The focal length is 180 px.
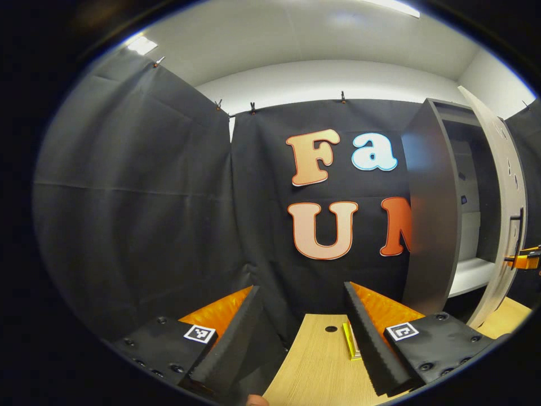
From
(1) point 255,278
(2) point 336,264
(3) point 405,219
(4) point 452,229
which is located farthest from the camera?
(1) point 255,278

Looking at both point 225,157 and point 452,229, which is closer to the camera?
point 452,229

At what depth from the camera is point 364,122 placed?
0.802 meters

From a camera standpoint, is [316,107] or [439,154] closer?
[439,154]

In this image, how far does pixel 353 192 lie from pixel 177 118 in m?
0.867

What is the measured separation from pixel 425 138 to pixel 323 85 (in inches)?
60.99

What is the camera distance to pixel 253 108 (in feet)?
3.465

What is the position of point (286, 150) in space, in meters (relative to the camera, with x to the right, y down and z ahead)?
(0.081, -0.322, 0.941)

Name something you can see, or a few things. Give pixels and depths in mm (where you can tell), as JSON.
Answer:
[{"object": "door", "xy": [504, 185]}, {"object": "wooden table", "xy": [311, 366]}, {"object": "white shelf", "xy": [470, 273]}, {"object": "cabinet", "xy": [430, 213], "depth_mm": 393}]

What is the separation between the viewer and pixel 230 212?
90.3cm

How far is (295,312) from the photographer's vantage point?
0.912m

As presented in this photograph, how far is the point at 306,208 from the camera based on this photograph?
86.8 centimetres

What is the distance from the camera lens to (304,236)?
0.873 metres

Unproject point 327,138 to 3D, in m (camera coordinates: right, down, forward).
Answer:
(0.289, -0.393, 0.866)

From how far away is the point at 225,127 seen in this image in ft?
3.210

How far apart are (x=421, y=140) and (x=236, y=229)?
3.044 ft

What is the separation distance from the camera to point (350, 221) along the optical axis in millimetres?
778

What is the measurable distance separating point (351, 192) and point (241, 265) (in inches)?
27.71
